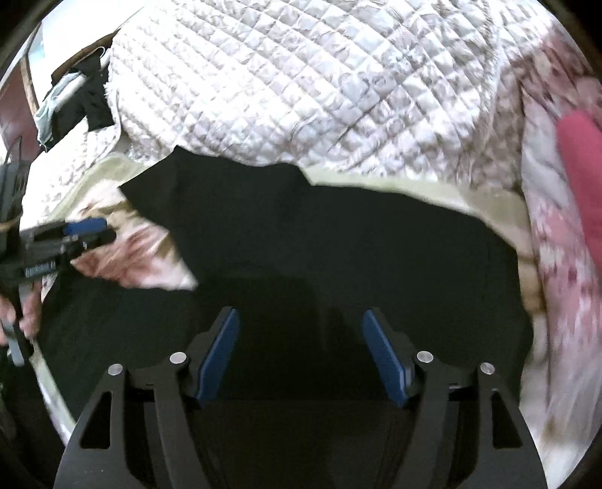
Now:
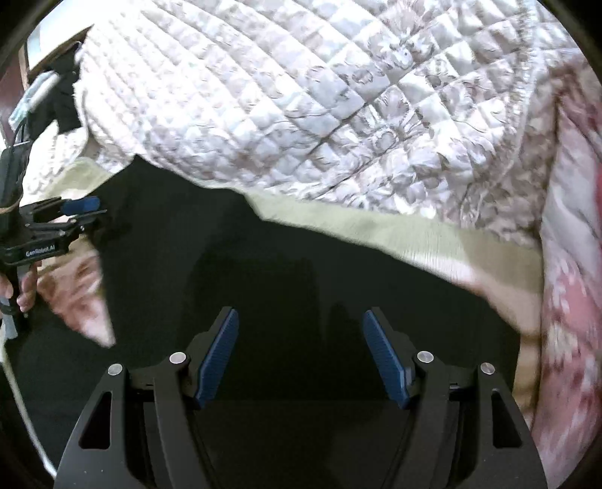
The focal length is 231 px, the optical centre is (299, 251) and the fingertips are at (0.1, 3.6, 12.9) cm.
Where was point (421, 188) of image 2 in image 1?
[424, 160]
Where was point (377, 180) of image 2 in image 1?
[392, 155]
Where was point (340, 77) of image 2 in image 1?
[363, 81]
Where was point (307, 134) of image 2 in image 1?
[339, 122]
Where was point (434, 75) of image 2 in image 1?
[427, 76]
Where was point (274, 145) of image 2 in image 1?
[313, 132]
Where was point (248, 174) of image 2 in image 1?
[288, 157]
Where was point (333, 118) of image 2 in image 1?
[358, 110]
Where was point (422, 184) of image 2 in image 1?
[425, 157]
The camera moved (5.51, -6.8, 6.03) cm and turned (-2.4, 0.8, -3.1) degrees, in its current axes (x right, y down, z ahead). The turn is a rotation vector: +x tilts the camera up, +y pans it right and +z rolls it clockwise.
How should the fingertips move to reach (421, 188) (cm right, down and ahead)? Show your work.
Match in image 1: (424, 160)
Lens distortion: too large to triangulate
Depth by eye: about 22.5 cm
Right of the camera: about 13.5 cm
Down from the camera: about -7.0 cm
From the fingertips = (right, down, depth) - fingertips = (13.5, -7.0, 22.5) - (0.1, 3.6, 12.9) = (13.4, -10.6, 9.6) cm
Is that point where the fingertips would close? no
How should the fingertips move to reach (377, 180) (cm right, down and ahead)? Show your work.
Match in image 1: (392, 155)
Lens distortion: too large to triangulate
Depth by eye: about 23.9 cm
Right of the camera: about 8.7 cm
Down from the camera: about -7.9 cm
From the fingertips = (right, down, depth) - fingertips = (8.7, -7.9, 23.9) - (0.1, 3.6, 12.9) = (8.6, -11.5, 11.0) cm
Is that point where the fingertips would close? no
